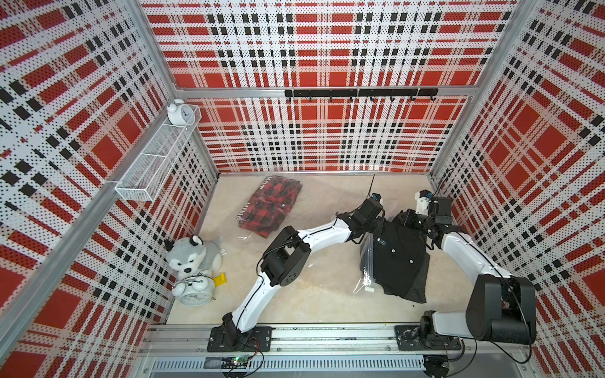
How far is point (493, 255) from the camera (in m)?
0.871
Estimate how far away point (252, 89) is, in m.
0.917
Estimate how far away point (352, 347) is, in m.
0.740
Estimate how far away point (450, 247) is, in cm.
59.2
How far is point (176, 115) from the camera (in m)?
0.813
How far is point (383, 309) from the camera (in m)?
0.813
